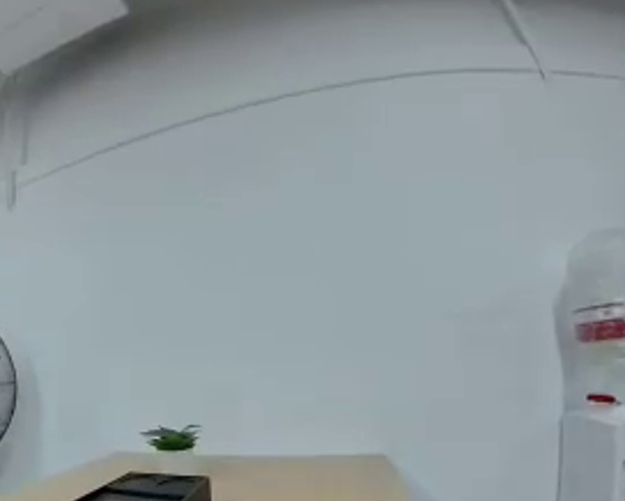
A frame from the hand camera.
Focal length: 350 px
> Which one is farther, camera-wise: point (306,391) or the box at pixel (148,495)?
point (306,391)
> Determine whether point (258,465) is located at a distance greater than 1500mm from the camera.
No
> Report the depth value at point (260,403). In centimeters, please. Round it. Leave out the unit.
108
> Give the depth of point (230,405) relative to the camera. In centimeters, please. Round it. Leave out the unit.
108
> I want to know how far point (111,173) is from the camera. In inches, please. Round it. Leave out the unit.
56
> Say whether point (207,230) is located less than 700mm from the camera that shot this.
No
